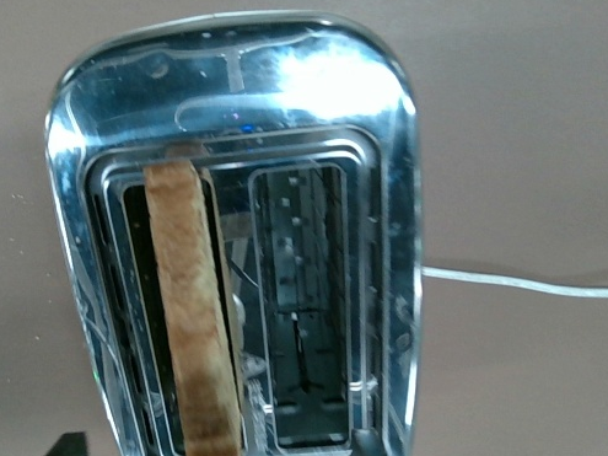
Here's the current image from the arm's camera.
If something struck the toast on its right as seen in the photo, would the toast move toward the edge or the middle of the frame? the edge
Reading the image line by line, starting at the top like a page of text, which of the toast or the toaster comes later? the toast
Would a gripper entering from the right border of the photo reach the toast sooner than one entering from the left border? no
